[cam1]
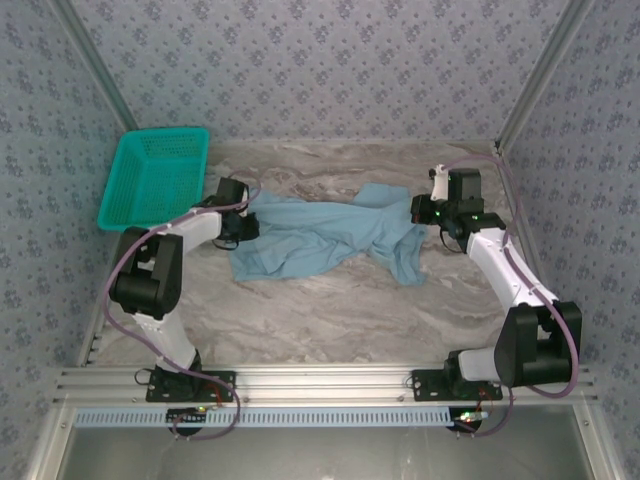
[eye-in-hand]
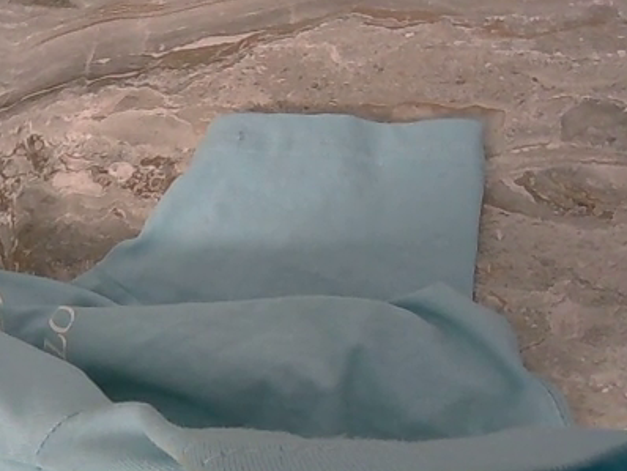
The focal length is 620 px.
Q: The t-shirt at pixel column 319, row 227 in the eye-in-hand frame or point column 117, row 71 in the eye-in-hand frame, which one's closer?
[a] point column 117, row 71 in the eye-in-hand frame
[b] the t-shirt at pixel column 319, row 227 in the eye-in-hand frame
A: [b] the t-shirt at pixel column 319, row 227 in the eye-in-hand frame
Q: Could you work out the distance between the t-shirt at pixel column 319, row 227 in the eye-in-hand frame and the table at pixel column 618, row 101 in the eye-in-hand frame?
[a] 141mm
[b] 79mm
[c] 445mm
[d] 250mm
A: [a] 141mm
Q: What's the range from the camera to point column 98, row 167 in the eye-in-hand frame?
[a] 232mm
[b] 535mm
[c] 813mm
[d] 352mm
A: [d] 352mm
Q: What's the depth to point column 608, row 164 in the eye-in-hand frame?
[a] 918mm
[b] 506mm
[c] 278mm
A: [c] 278mm
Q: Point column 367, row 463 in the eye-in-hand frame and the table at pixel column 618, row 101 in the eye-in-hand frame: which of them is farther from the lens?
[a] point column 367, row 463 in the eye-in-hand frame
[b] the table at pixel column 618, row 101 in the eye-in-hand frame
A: [b] the table at pixel column 618, row 101 in the eye-in-hand frame
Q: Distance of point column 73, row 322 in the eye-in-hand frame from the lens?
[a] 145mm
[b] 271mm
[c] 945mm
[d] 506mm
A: [b] 271mm
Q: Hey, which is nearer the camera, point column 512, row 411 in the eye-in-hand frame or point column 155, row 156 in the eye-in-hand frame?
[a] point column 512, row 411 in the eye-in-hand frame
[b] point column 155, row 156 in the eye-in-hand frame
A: [a] point column 512, row 411 in the eye-in-hand frame
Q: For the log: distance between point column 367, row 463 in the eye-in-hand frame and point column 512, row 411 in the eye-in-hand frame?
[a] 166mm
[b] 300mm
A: [a] 166mm
